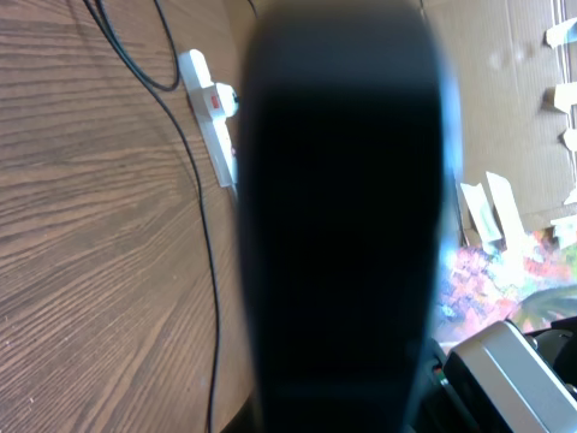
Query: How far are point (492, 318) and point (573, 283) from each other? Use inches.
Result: 9.7 in
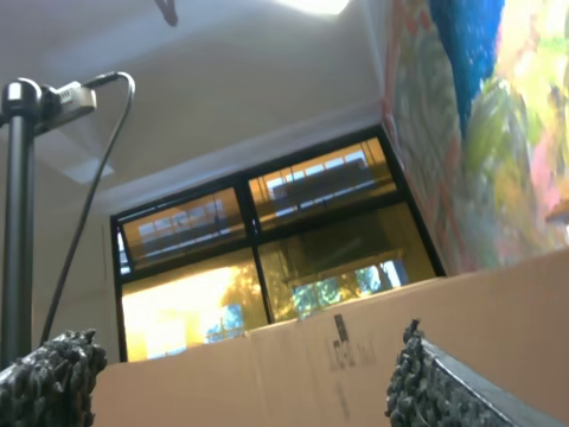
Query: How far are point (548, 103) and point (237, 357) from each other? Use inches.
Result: 39.5 in
